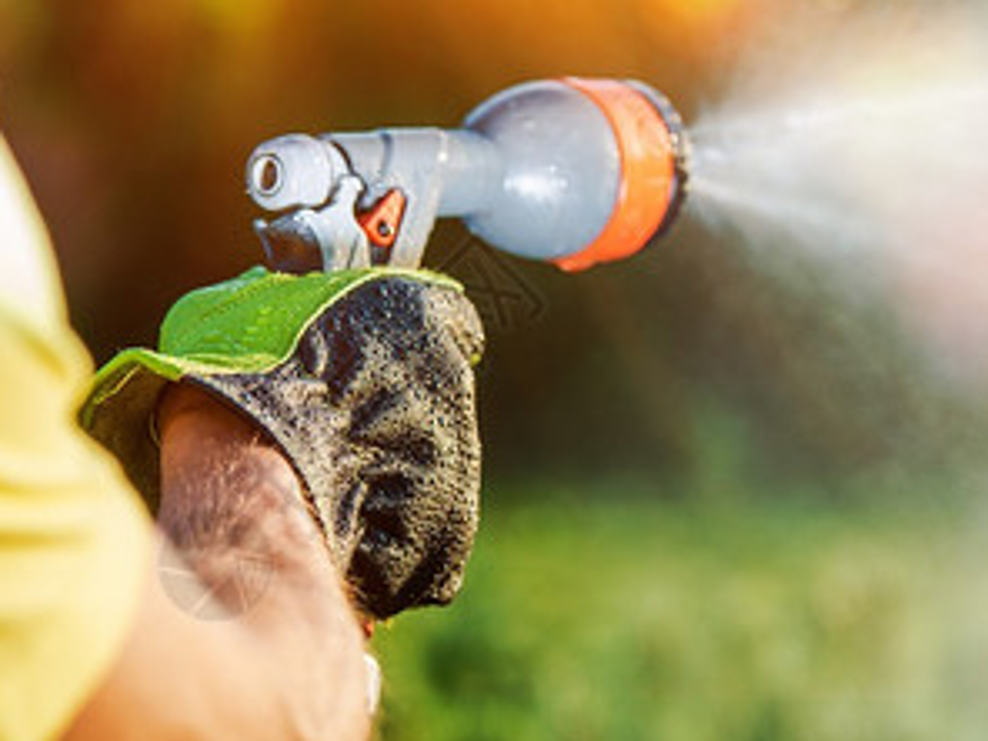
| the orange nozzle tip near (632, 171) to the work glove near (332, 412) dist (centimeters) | 22.6 |
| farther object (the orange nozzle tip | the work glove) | orange nozzle tip |
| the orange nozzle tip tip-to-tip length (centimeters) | 6.3 |
